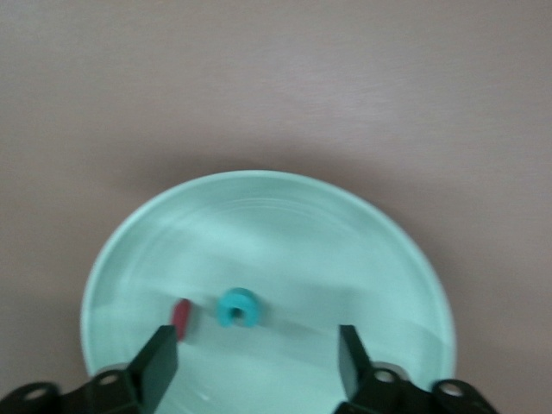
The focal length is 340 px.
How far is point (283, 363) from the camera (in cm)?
20.2
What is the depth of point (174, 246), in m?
0.19
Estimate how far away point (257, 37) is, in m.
0.17
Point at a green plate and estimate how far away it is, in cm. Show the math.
Pixel: (324, 260)
Endpoints: (85, 292), (442, 292)
Size in the image = 442 − 85 = 357 px
Physical size ≈ 18.9 cm
Distance from the camera = focal length × physical size / size in the image = 340 × 18.9 / 357 = 18.0 cm
